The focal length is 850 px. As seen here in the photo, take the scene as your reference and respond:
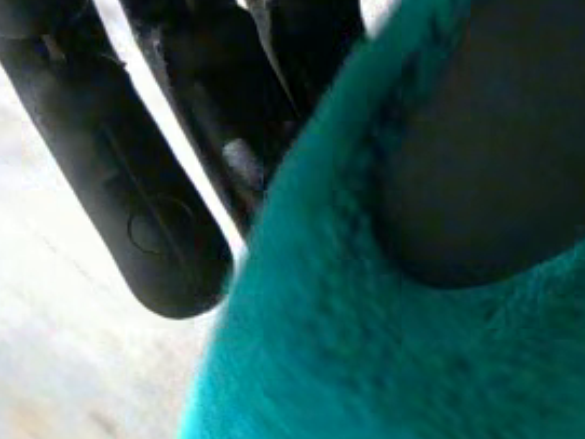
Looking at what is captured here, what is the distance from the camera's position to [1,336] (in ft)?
2.192

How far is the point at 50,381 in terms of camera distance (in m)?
0.636

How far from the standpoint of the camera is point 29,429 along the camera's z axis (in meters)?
0.622

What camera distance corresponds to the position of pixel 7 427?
0.628 m

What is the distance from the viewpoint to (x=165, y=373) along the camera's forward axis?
0.627m
